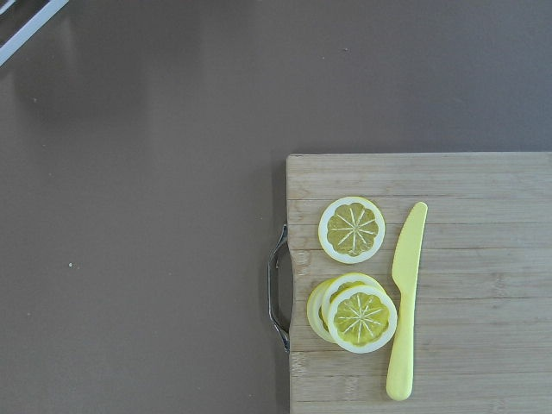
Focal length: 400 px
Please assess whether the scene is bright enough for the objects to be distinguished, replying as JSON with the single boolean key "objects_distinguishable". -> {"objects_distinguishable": true}
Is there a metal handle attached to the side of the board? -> Yes, a metal handle is attached to the left side of the board.
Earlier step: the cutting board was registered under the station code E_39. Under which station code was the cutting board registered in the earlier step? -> Station code E_39.
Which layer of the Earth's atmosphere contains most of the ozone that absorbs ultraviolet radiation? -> The stratosphere contains most of the ozone that absorbs ultraviolet radiation.
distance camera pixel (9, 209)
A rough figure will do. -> 36 cm.
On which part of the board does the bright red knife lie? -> The knife is not red but pale yellow, and it lies to the right of the citrus slices on the board.
